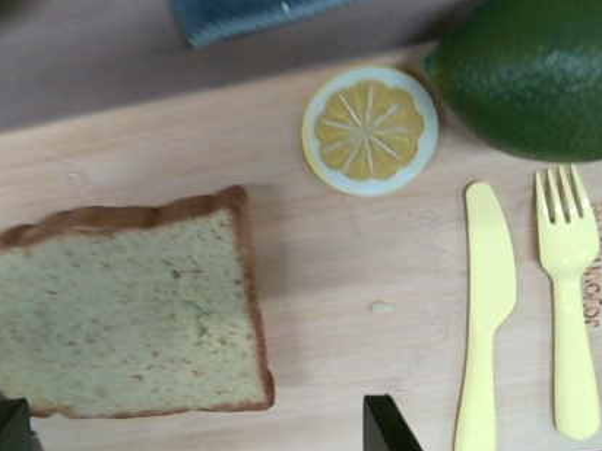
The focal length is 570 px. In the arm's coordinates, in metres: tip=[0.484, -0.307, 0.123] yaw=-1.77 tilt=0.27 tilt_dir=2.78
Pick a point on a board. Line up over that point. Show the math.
Board: pixel (349, 286)
Spot straight below the gripper: (218, 251)
Gap right in the image ≈ 0.063 m
Gap up in the image ≈ -0.027 m
Image right, in the arm's axes = (cos(yaw), sin(yaw)) = (cos(-1.77), sin(-1.77)) = (-0.198, -0.980)
Image up, in the arm's axes = (-sin(yaw), cos(yaw)) = (0.980, -0.198)
Move = gap right * image right + gap up * image up = 0.063 * (-0.198, -0.980) + (-0.027) * (0.980, -0.198) = (-0.039, -0.056) m
New position = tip + move = (0.484, -0.307) + (-0.039, -0.056) = (0.445, -0.363) m
Distance to move = sqrt((-0.039)^2 + (-0.056)^2) = 0.068 m
Lined up already (within 0.02 m)? 0.068 >= 0.02, so no
